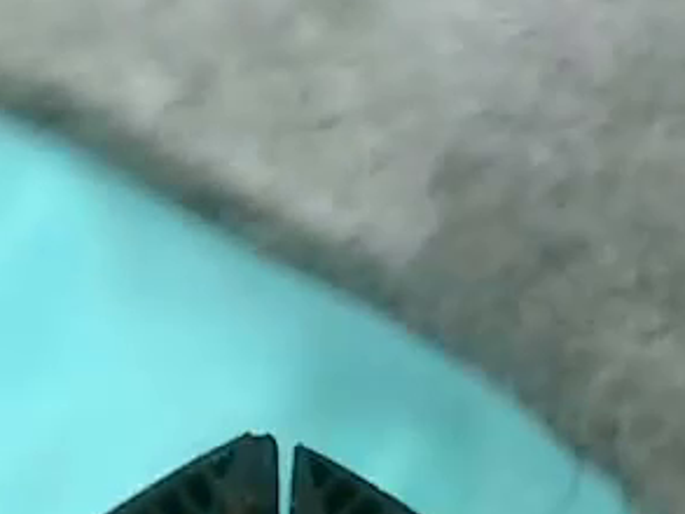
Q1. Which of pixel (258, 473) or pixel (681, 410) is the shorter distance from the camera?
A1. Pixel (258, 473)

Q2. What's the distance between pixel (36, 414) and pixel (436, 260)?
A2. 6.0 centimetres

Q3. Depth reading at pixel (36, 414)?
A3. 14.6 centimetres

